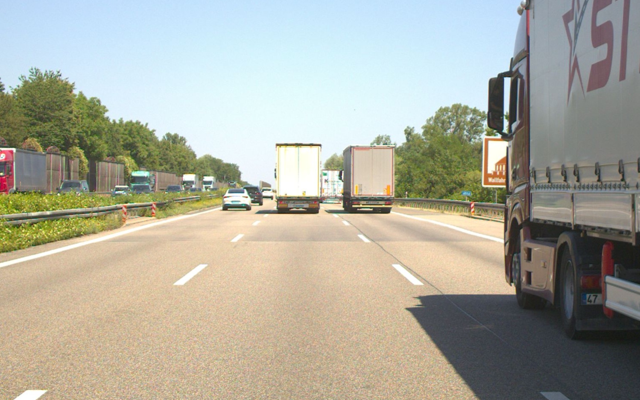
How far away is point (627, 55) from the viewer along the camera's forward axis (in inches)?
471

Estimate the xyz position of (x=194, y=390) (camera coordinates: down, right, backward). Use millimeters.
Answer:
(1419, -935, -10956)

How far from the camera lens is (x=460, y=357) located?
1310cm

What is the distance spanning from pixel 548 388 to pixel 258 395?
2.24 meters

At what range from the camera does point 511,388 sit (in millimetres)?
11009

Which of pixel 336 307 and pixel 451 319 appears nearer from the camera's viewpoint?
pixel 451 319

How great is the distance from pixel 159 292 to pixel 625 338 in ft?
30.2

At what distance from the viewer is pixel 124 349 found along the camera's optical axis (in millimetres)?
13555

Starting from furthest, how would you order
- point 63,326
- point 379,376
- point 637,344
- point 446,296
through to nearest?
1. point 446,296
2. point 63,326
3. point 637,344
4. point 379,376

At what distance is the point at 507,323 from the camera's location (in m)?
16.4

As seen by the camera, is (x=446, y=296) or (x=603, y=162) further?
(x=446, y=296)

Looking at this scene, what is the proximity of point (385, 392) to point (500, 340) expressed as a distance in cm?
380

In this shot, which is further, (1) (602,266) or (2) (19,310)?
(2) (19,310)

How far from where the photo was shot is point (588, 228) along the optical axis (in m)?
13.9

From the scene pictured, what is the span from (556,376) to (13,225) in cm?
2728

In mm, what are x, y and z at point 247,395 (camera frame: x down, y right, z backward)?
(1399, -521, -10509)

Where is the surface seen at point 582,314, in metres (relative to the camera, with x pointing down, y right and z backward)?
(1.18, 2.71, -15.11)

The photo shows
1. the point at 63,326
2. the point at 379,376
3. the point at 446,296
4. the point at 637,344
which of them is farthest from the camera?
the point at 446,296

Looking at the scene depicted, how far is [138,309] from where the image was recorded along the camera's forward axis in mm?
17943

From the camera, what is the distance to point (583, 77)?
14012 mm

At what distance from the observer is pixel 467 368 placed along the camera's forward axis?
12243 millimetres

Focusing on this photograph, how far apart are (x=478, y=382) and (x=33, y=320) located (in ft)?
22.4

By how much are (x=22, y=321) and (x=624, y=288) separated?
7120 mm
